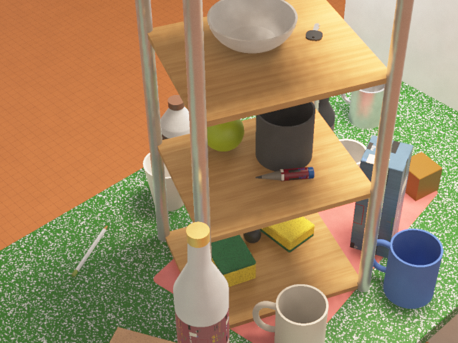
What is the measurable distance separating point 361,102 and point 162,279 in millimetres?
551

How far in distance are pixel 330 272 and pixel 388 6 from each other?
25.08 inches

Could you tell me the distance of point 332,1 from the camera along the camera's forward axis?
136.91 inches

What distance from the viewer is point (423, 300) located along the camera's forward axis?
1.355m

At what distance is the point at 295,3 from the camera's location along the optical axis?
124.9 centimetres

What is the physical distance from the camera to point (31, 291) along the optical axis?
55.11 inches

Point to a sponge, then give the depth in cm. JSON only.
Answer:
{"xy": [233, 260], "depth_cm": 137.8}

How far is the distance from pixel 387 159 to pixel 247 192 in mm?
211

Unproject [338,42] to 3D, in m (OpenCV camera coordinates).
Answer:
(0.151, -0.179, 1.172)

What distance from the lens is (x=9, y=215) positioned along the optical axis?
2.568 metres

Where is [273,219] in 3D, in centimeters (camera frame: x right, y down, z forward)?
(6.4, 6.9, 121.0)

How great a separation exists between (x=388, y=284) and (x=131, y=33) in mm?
2173

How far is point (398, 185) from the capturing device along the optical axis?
1.331 metres

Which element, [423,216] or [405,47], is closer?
[405,47]

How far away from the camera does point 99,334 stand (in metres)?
1.332

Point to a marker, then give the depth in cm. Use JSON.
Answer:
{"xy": [290, 174], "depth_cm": 125.9}

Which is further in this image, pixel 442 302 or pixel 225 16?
pixel 442 302

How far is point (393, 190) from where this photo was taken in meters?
1.341

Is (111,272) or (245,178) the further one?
(111,272)
